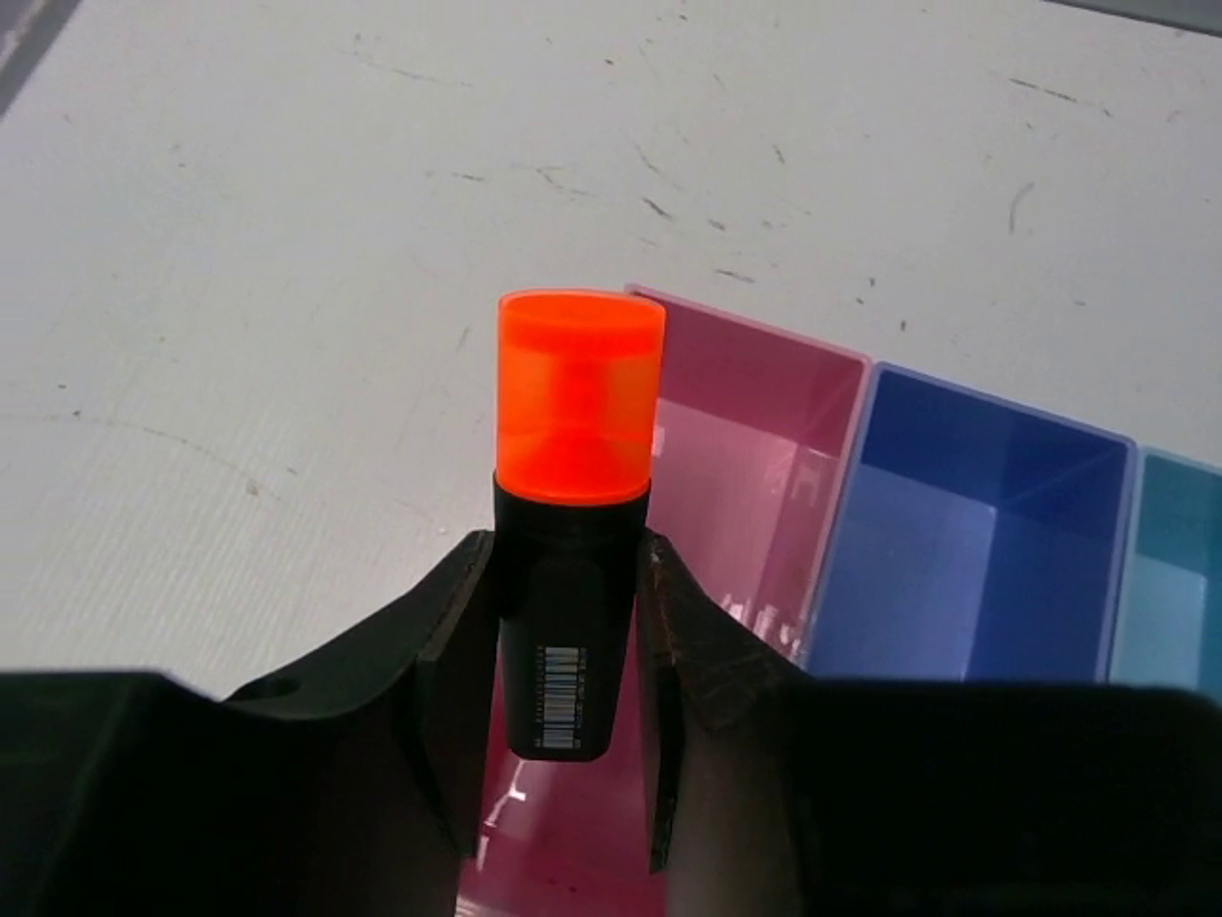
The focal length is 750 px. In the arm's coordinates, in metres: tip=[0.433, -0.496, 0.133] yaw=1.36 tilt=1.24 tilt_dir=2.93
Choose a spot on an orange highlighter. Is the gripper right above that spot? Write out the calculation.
Orange highlighter: at (579, 363)
Going straight down, the gripper lands at: (569, 549)
Offset right in the image ≈ 0.002 m
Offset up in the image ≈ 0.019 m
Image right, in the arm's axes = (cos(yaw), sin(yaw)) = (cos(1.36), sin(1.36)) = (0.209, 0.978)
Image up, in the arm's axes = (-sin(yaw), cos(yaw)) = (-0.978, 0.209)
Move = offset right * image right + offset up * image up = 0.002 * (0.209, 0.978) + 0.019 * (-0.978, 0.209) = (-0.018, 0.006) m
New position = tip + move = (0.433, -0.496) + (-0.018, 0.006) = (0.415, -0.490) m
Length of the move = sqrt((-0.018)^2 + 0.006^2) = 0.019 m
Lined up (within 0.02 m)? 0.019 < 0.02, so yes
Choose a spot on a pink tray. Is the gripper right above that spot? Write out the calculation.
Pink tray: at (760, 402)
Going straight down, the gripper lands at: (569, 549)
Offset right in the image ≈ 0.061 m
Offset up in the image ≈ 0.073 m
Image right, in the arm's axes = (cos(yaw), sin(yaw)) = (cos(1.36), sin(1.36)) = (0.209, 0.978)
Image up, in the arm's axes = (-sin(yaw), cos(yaw)) = (-0.978, 0.209)
Move = offset right * image right + offset up * image up = 0.061 * (0.209, 0.978) + 0.073 * (-0.978, 0.209) = (-0.059, 0.075) m
New position = tip + move = (0.433, -0.496) + (-0.059, 0.075) = (0.374, -0.421) m
Length of the move = sqrt((-0.059)^2 + 0.075^2) = 0.095 m
Lined up (within 0.02 m)? 0.095 >= 0.02, so no
